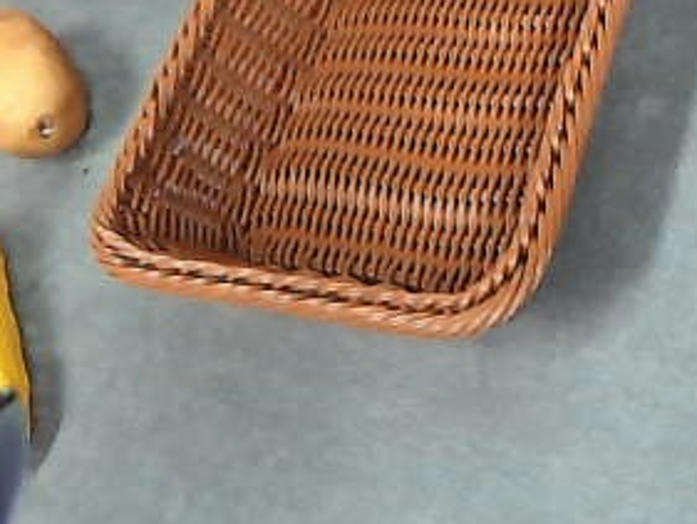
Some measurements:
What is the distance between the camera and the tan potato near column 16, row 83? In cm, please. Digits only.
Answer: 53.3
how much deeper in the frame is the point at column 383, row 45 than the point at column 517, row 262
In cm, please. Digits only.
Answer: 14.0
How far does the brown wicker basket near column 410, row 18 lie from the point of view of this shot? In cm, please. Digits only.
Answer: 50.6
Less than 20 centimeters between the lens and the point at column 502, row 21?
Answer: No
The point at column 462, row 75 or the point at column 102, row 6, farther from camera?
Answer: point at column 102, row 6
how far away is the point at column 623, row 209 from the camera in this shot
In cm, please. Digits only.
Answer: 42.6
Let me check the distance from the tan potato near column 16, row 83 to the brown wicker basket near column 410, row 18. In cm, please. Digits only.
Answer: 18.7
